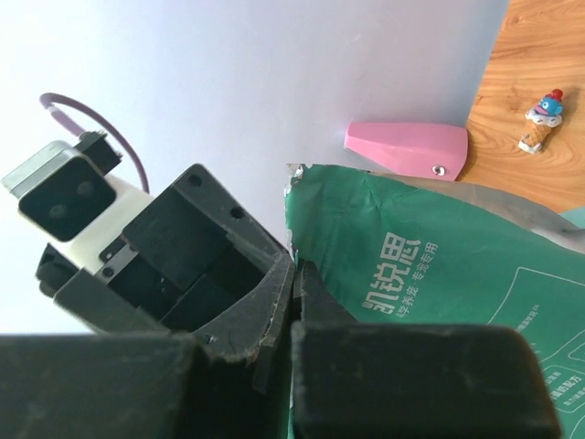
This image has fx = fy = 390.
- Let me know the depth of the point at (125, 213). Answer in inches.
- about 9.9 inches
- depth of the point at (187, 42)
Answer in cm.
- about 62.5 centimeters
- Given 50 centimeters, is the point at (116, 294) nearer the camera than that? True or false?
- true
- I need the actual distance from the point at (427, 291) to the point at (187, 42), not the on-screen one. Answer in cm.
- about 61.0 centimeters
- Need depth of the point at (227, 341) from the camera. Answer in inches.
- about 2.8 inches
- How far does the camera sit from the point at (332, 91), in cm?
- about 68.0 centimeters
